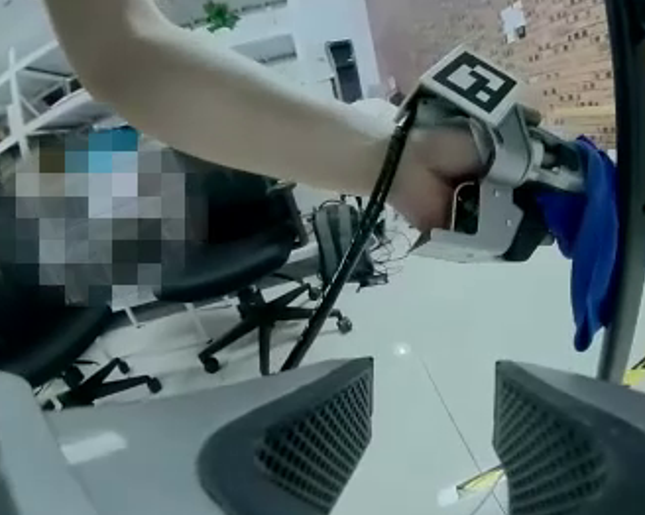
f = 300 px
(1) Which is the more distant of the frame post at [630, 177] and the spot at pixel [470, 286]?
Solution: the spot at pixel [470, 286]
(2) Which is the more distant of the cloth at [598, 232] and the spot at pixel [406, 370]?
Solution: the spot at pixel [406, 370]
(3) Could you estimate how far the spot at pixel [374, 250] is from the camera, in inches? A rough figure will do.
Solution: 76 in
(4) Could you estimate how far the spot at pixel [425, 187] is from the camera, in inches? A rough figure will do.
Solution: 8 in
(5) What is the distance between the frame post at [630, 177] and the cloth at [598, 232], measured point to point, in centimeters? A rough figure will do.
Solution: 5 cm
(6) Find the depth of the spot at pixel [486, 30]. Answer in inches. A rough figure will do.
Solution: 79 in
